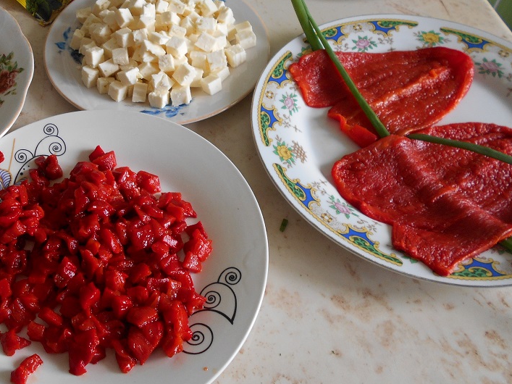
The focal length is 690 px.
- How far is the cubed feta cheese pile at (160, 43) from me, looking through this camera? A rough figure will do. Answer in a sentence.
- Measured from the camera, the cubed feta cheese pile at (160, 43) is 58 cm away.
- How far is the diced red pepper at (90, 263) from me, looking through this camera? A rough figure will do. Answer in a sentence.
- Measured from the camera, the diced red pepper at (90, 263) is 47 cm away.
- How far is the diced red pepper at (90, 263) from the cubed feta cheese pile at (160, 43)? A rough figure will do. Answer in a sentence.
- In the real scene, the diced red pepper at (90, 263) and the cubed feta cheese pile at (160, 43) are separated by 20 cm, point to point.
